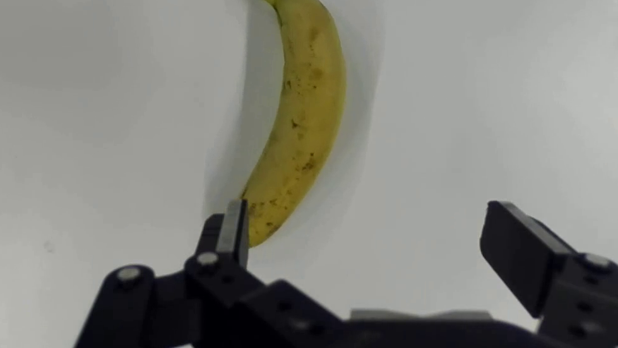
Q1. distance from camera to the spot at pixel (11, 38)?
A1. 26.8 cm

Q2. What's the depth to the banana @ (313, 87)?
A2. 25.1 cm

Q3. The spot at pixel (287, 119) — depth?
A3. 25.8 cm

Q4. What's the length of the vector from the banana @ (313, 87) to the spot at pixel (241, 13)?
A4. 7.3 cm

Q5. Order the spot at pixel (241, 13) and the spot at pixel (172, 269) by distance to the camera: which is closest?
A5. The spot at pixel (241, 13)

